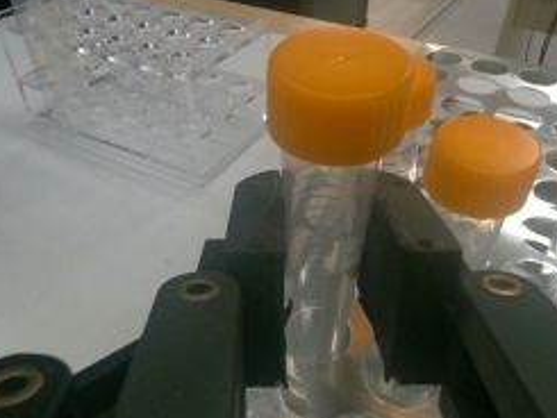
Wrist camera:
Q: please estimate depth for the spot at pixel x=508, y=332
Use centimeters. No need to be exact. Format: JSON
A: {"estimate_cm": 6}
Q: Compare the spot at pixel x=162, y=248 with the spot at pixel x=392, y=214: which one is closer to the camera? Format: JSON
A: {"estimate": "spot at pixel x=392, y=214"}
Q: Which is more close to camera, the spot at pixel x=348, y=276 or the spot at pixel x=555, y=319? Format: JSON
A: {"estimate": "spot at pixel x=555, y=319"}
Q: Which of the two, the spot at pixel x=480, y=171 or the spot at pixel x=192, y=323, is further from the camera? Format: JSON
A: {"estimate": "spot at pixel x=480, y=171"}
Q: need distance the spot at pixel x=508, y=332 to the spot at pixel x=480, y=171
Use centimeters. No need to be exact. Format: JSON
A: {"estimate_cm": 4}
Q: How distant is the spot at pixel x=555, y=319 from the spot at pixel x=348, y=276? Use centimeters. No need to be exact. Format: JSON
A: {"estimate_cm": 3}
